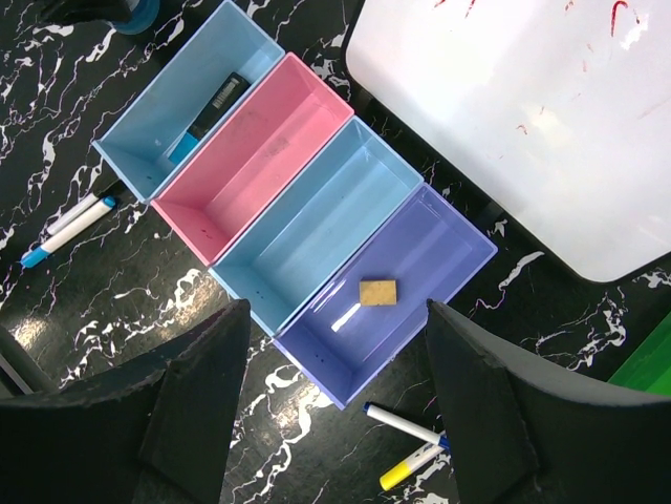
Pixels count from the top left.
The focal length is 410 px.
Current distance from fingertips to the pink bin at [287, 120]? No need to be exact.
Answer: 11 inches
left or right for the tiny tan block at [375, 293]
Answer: right
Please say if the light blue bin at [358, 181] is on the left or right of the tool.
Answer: right
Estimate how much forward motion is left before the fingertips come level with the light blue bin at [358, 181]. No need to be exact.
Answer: 9 inches
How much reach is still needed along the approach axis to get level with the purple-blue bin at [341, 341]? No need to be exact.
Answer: 4 inches
